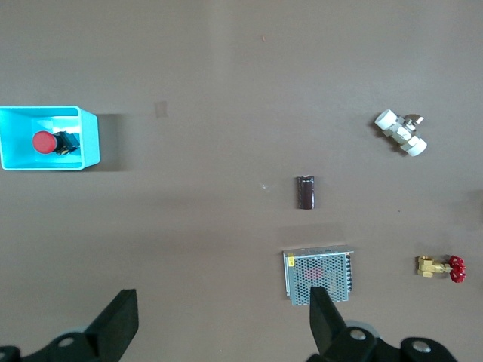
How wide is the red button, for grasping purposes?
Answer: Approximately 39 millimetres
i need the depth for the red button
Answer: Approximately 486 millimetres
